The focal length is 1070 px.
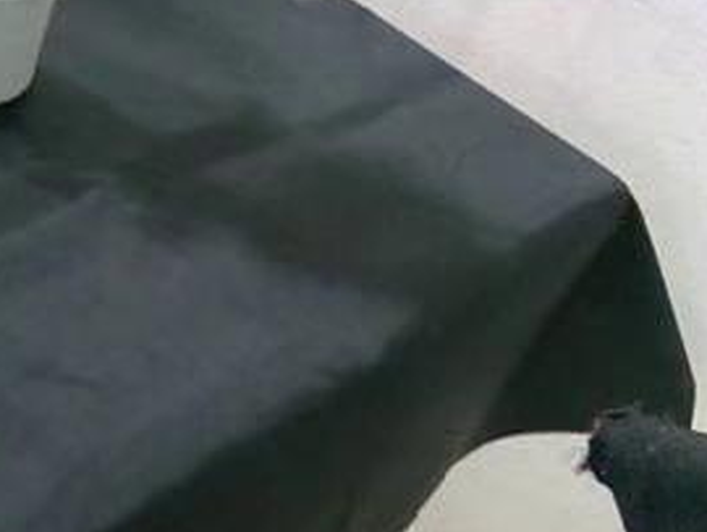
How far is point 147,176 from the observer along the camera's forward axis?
0.989ft

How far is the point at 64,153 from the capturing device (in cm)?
29.1

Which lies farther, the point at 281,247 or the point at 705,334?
the point at 705,334

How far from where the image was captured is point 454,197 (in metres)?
0.372

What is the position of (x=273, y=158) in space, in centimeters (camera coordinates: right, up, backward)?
(-2.6, 3.3, -34.2)

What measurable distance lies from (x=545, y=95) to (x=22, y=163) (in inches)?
10.75

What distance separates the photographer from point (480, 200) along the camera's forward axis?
376mm

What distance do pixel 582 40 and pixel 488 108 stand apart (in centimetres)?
7.7

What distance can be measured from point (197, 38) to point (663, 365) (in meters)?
0.228

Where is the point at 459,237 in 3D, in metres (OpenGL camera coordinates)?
(0.033, 0.009, -0.357)

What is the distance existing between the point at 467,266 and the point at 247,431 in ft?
0.423

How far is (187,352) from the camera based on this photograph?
0.247 meters

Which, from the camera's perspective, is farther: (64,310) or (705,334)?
(705,334)

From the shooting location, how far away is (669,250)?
48.3 cm

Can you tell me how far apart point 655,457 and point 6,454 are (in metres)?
0.134

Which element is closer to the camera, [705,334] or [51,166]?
[51,166]

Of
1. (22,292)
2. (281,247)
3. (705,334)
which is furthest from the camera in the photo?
(705,334)

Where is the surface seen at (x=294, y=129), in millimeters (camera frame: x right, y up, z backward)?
(-20, 45, -364)

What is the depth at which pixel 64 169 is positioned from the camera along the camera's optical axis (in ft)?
0.936

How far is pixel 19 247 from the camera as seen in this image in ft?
0.818

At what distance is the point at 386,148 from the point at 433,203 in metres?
0.029

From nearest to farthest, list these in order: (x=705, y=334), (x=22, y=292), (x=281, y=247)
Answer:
(x=22, y=292) → (x=281, y=247) → (x=705, y=334)

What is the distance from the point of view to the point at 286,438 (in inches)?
9.85
